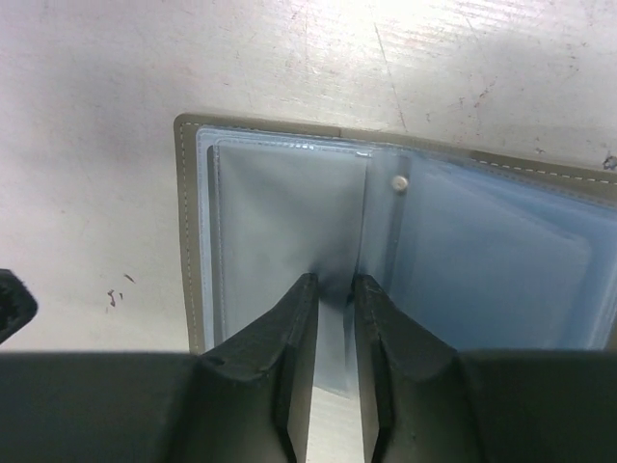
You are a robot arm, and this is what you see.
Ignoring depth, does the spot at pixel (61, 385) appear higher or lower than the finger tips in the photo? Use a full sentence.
The spot at pixel (61, 385) is lower in the photo.
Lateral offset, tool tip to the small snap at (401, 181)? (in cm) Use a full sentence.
To be in line with the small snap at (401, 181), the fingertips should slide 2.1 cm to the right.
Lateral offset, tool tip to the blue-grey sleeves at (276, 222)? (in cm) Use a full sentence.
To be in line with the blue-grey sleeves at (276, 222), the fingertips should slide 2.1 cm to the left.
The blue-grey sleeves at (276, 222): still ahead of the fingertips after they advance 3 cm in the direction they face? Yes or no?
No.
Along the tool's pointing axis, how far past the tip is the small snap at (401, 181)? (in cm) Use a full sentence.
The gripper's remaining advance to be level with the small snap at (401, 181) is 1.5 cm.
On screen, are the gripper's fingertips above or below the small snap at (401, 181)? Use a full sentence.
The gripper's fingertips appear below the small snap at (401, 181) in the picture.
